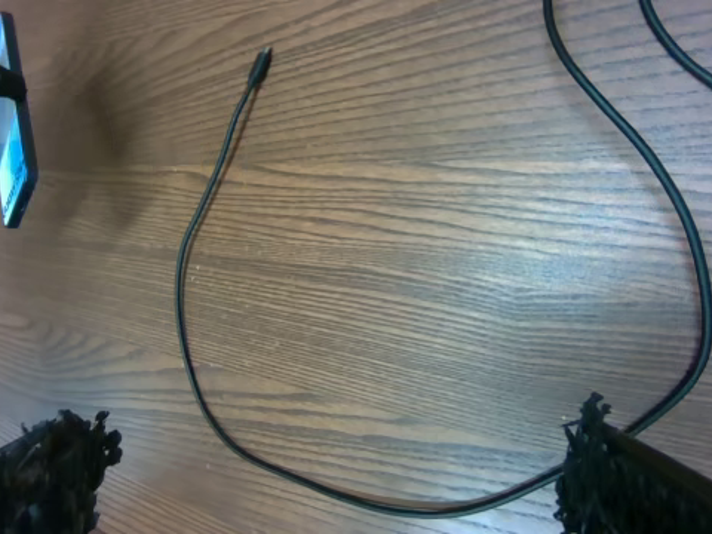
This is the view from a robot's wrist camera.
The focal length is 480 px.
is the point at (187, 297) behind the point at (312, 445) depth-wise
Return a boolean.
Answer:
True
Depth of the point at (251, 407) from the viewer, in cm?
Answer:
36.8 cm.
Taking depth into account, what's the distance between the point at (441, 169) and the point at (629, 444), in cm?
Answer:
24.0 cm.
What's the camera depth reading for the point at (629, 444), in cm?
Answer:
8.0 cm.
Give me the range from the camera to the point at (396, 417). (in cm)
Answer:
31.5 cm.
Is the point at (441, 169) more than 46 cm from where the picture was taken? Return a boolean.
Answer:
False
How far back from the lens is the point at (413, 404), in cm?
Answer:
31.0 cm.
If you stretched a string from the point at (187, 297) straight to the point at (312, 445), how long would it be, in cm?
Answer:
16.0 cm.
